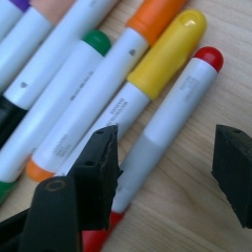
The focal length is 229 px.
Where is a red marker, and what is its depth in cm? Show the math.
Location: (171, 110)
Edge pixels: (137, 141), (161, 157)
Apparent span = sqrt((161 - 137)^2 + (157 - 141)^2) = 29 px
Actual span ≈ 1.4 cm
Distance from the camera = focal length * actual span / apparent span = 229 * 1.4 / 29 = 11.1 cm
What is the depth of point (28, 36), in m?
0.115
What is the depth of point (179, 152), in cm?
11.9
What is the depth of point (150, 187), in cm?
11.9
